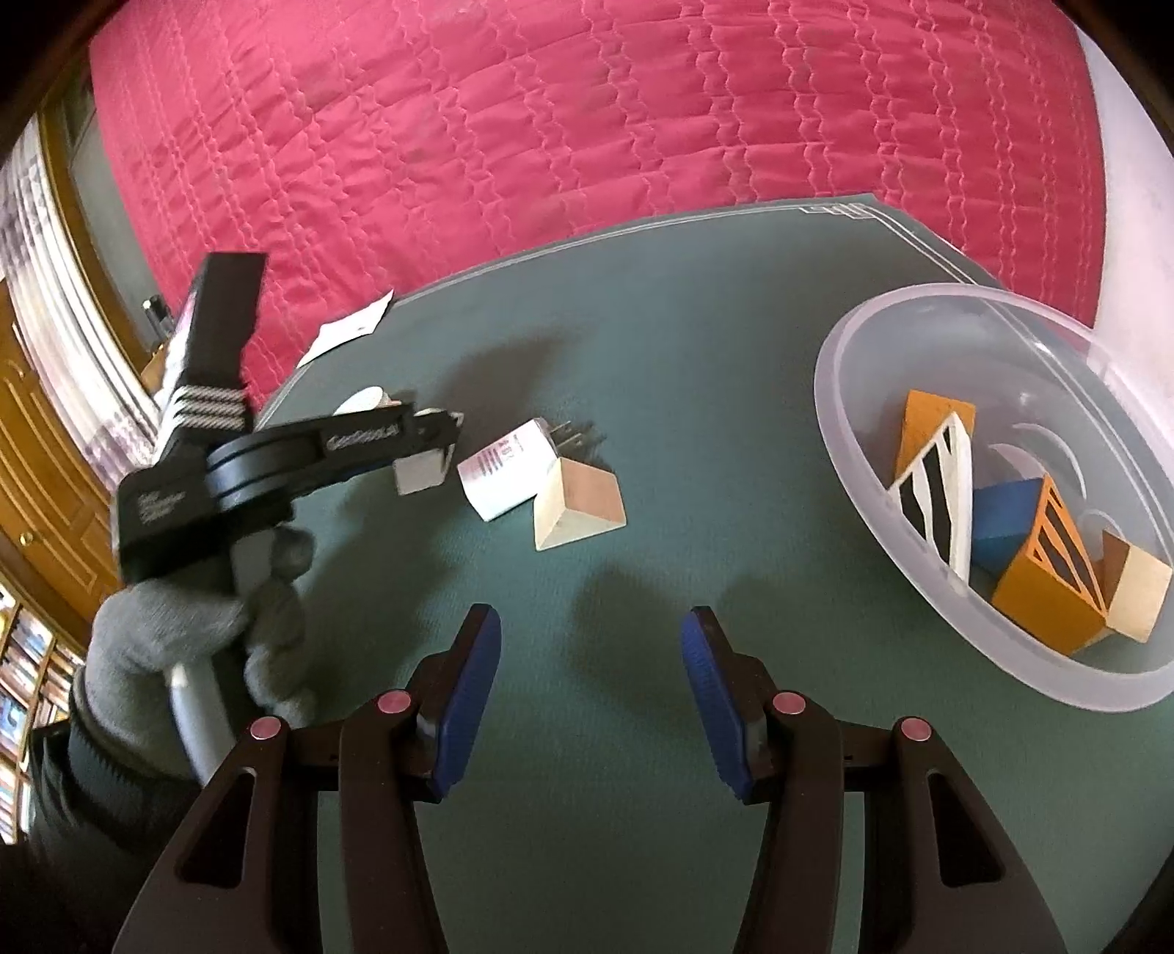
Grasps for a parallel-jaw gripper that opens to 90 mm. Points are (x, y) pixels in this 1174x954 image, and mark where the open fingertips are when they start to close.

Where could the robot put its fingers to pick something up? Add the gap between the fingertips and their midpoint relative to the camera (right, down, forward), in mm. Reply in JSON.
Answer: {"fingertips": [[463, 531], [584, 448]], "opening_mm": 67, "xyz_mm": [-29, -4, 204]}

